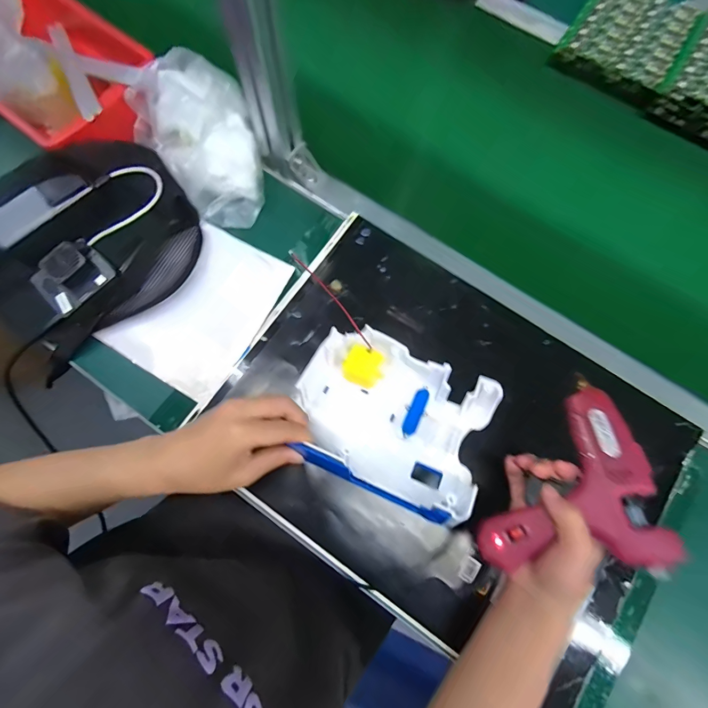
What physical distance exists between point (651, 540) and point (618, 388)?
216 mm

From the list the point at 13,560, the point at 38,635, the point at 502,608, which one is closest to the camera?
the point at 38,635

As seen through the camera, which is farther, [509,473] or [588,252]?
[588,252]

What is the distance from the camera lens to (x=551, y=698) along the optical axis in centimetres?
36.7

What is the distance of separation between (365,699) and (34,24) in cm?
108.6

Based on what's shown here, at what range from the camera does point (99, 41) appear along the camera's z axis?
601 mm

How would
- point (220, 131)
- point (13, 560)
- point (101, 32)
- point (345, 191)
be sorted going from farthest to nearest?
point (101, 32)
point (345, 191)
point (220, 131)
point (13, 560)

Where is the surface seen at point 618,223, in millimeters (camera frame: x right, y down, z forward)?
(685, -339, 952)

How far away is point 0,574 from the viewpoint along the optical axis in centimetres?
20.6

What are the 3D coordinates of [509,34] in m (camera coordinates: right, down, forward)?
(0.274, -0.562, 0.647)

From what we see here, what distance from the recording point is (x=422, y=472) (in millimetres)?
353

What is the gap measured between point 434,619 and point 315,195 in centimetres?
53.1

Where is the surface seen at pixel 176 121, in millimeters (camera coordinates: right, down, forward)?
(-223, -293, 463)

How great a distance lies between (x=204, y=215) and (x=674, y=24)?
74.8cm

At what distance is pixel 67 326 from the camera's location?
44.3 cm

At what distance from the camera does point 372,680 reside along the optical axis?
599mm

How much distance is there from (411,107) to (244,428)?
0.648m

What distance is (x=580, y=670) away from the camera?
369 millimetres

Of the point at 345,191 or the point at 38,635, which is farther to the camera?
the point at 345,191

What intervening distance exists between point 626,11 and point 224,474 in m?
0.849

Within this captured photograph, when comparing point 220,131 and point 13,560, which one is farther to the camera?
point 220,131

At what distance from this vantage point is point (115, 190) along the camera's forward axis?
461 mm

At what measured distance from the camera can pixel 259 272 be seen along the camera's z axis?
0.461 meters
